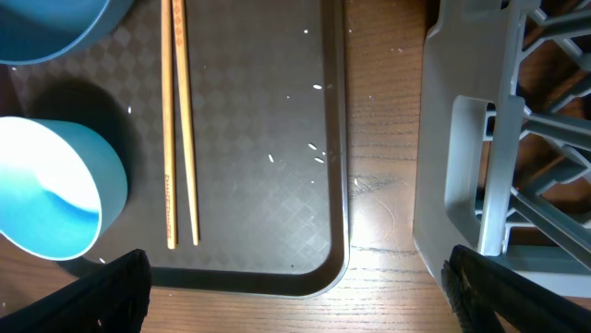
Operator: State the distance between the gripper fingertips and the light-blue bowl near [50, 28].
A: 177.5 cm
B: 27.2 cm
C: 95.0 cm
D: 50.8 cm
Robot: B
